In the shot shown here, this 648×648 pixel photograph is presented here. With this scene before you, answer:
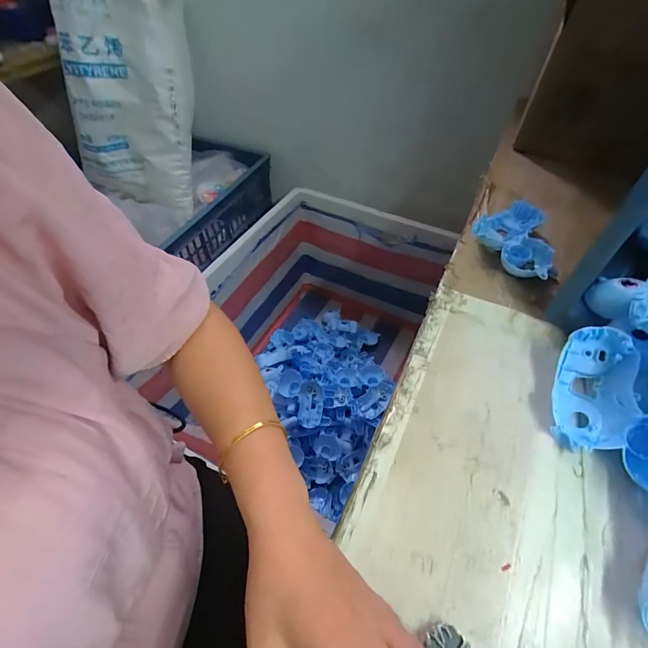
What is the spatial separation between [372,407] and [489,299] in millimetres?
536

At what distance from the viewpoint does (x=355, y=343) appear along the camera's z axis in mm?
1227

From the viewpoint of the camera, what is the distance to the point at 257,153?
4.541ft

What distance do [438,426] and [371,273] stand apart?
92.1 cm

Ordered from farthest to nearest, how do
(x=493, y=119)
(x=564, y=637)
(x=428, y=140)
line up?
(x=428, y=140)
(x=493, y=119)
(x=564, y=637)

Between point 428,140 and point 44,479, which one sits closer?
point 44,479

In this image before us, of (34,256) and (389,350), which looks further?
(389,350)

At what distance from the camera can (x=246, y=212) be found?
1370 millimetres

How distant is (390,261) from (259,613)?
1.040 meters

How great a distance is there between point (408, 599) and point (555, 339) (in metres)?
0.336

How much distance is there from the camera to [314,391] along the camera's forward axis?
96.7 centimetres

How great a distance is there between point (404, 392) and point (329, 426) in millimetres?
608

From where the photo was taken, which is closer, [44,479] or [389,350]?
[44,479]

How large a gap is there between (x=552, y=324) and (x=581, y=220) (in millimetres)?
268

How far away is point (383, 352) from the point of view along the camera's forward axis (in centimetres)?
130.0

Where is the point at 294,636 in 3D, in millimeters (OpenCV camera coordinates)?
(-17, 180, 209)

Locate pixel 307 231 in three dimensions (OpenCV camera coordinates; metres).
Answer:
(-0.056, -0.325, 1.265)

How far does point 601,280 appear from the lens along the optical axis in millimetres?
434

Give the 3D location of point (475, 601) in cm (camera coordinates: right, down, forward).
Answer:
(11.9, 21.8, 28.4)

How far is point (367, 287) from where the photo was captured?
4.272 feet

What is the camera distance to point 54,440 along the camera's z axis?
0.560 feet

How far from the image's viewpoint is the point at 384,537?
1.020 feet

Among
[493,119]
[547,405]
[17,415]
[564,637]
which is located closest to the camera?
[17,415]
